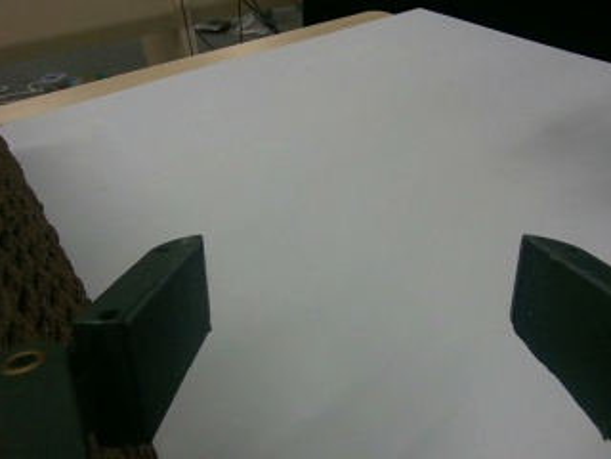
Given the surface at [251, 285] and the surface at [264, 100], return the one closer to the camera. the surface at [251, 285]
Given the surface at [71, 33] and the surface at [75, 182], return the one closer to the camera. the surface at [75, 182]
Given the surface at [321, 423] and the surface at [195, 230], return the one closer to the camera. the surface at [321, 423]
Please tell me the depth of the surface at [442, 163] as seen from the camera. Give it in cm. No need to be exact. about 34 centimeters
